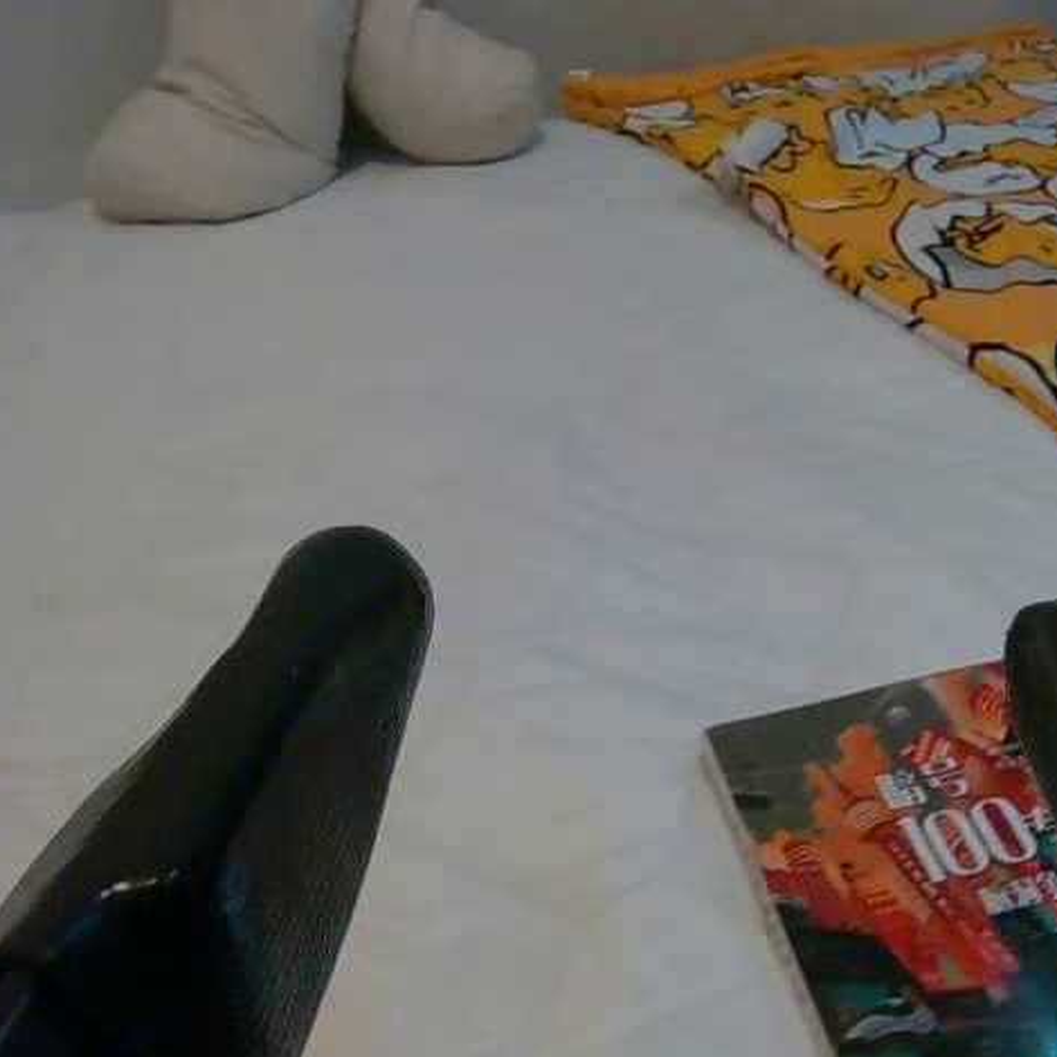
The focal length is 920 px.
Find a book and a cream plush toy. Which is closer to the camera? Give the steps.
Book: pixel (929, 864), depth ~ 31.4 cm
Cream plush toy: pixel (311, 102), depth ~ 92.2 cm
Comparison: 31.4 < 92.2
Closer to the camera: book
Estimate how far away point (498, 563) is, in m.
0.464
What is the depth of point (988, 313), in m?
0.628
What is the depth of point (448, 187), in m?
0.927
